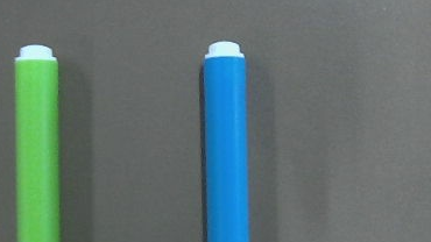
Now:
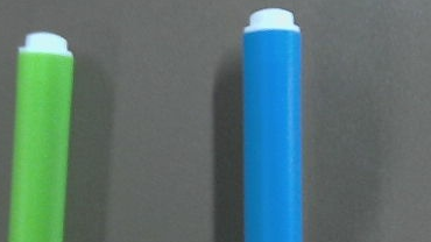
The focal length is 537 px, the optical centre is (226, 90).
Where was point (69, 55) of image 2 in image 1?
[54, 61]
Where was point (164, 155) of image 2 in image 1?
[135, 132]
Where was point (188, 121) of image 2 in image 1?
[151, 105]
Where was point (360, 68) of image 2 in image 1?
[283, 52]
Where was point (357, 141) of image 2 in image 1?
[285, 110]
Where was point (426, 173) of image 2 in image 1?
[342, 131]
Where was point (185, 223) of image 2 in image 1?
[156, 185]
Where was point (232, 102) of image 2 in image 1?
[185, 87]
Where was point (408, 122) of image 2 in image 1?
[324, 92]
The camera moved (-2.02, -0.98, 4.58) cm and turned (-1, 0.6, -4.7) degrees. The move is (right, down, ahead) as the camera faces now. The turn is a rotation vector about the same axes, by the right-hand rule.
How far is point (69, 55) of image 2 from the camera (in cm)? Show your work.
Match in image 1: (54, 61)
Lens distortion: small
With the camera's turn undone = (54, 61) rotated by (1, -0.6, 4.7) degrees = (51, 37)
Disparity in x = 51 - 69 = -18 px
Pixels from centre = 51 - 226 = -175 px
Depth = (focal length · move right - pixels from centre · move ahead) / disparity = (537 · (-2.02) - (-175) · 4.58) / (-18) = (-1084.74 - (-801.5)) / (-18) = -283.24 / (-18) = 15.7 cm
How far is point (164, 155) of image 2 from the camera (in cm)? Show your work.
Match in image 1: (135, 132)
Lens distortion: small
With the camera's turn undone = (135, 132) rotated by (1, -0.6, 4.7) degrees = (127, 115)
Disparity in y = 115 - 155 = -40 px
Pixels from centre = 115 - 90 = 25 px
Depth = (focal length · move down - pixels from centre · move ahead) / disparity = (537 · (-0.98) - 25 · 4.58) / (-40) = (-526.26 - 114.5) / (-40) = -640.76 / (-40) = 16.0 cm
